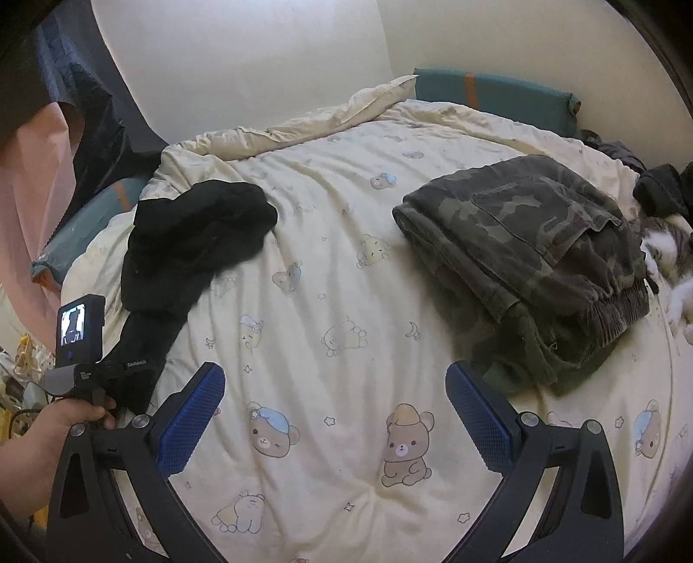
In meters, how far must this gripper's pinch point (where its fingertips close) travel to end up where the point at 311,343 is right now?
0.152

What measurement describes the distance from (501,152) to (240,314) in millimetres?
672

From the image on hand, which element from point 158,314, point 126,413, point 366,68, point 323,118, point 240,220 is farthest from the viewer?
point 366,68

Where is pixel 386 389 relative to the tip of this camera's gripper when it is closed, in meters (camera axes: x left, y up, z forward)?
(-0.044, -0.055, 0.096)

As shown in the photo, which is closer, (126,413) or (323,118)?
(126,413)

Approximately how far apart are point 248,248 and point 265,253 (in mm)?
39

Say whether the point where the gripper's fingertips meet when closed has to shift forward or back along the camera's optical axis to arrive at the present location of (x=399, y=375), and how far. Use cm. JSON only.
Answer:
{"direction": "forward", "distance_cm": 10.1}

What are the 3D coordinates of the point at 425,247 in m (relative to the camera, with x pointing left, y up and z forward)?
(-0.095, 0.044, 0.272)

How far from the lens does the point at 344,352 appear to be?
0.857 feet

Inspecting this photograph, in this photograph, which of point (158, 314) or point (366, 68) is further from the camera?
point (366, 68)

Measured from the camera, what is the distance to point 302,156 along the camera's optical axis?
704 mm

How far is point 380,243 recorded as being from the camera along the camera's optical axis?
0.348m

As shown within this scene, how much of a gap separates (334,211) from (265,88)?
1289 mm

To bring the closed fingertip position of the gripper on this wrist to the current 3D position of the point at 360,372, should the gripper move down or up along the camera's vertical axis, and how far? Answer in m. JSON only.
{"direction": "down", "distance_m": 0.043}

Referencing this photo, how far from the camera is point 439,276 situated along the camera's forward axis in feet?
0.809

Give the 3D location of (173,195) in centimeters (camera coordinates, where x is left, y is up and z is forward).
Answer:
(53.3, 30.6, 71.7)

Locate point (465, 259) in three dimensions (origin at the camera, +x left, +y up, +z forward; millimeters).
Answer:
(-112, 25, 211)

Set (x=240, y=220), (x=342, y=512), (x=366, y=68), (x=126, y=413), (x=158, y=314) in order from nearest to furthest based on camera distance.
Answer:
(x=342, y=512) < (x=126, y=413) < (x=158, y=314) < (x=240, y=220) < (x=366, y=68)

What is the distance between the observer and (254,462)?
7.91 inches

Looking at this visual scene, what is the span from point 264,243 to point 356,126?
73.2 centimetres

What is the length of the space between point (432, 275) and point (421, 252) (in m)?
0.029

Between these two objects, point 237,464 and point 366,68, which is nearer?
point 237,464

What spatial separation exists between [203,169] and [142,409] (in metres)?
0.800

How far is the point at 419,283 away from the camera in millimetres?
287

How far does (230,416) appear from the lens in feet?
0.779

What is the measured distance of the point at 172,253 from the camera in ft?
1.303

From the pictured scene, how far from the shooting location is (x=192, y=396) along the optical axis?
82 millimetres
